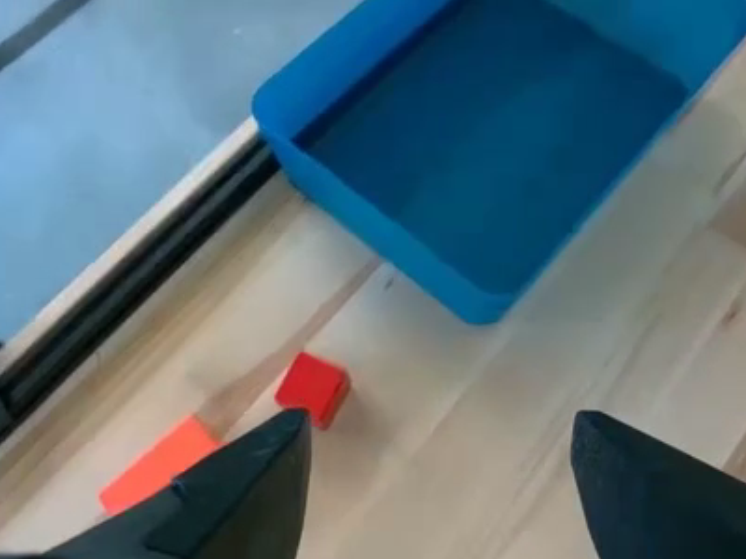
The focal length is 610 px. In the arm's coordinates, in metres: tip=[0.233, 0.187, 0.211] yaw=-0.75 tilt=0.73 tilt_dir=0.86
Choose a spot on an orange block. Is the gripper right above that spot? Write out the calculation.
Orange block: at (161, 463)
Spot straight below the gripper: (433, 528)
Offset right in the picture ≈ -0.136 m
Offset up in the picture ≈ 0.029 m
Picture right, in the arm's axes = (cos(yaw), sin(yaw)) = (cos(-0.75), sin(-0.75)) = (0.732, -0.682)
Picture up, in the arm's axes = (-sin(yaw), cos(yaw)) = (0.682, 0.732)
Move = offset right × picture right + offset up × picture up = -0.136 × (0.732, -0.682) + 0.029 × (0.682, 0.732) = (-0.080, 0.114) m
Goal = tip + move = (0.233, 0.187) + (-0.080, 0.114) = (0.153, 0.301) m
Length of the move = √((-0.080)² + 0.114²) = 0.139 m
Lined up (within 0.02 m)? 0.139 ≥ 0.02, so no
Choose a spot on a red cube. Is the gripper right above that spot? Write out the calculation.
Red cube: at (314, 388)
Spot straight below the gripper: (433, 528)
Offset right in the picture ≈ -0.061 m
Offset up in the picture ≈ 0.068 m
Picture right, in the arm's axes = (cos(yaw), sin(yaw)) = (cos(-0.75), sin(-0.75)) = (0.732, -0.682)
Picture up, in the arm's axes = (-sin(yaw), cos(yaw)) = (0.682, 0.732)
Move = offset right × picture right + offset up × picture up = -0.061 × (0.732, -0.682) + 0.068 × (0.682, 0.732) = (0.002, 0.091) m
Goal = tip + move = (0.233, 0.187) + (0.002, 0.091) = (0.235, 0.278) m
Length of the move = √(0.002² + 0.091²) = 0.091 m
Lined up (within 0.02 m)? 0.091 ≥ 0.02, so no
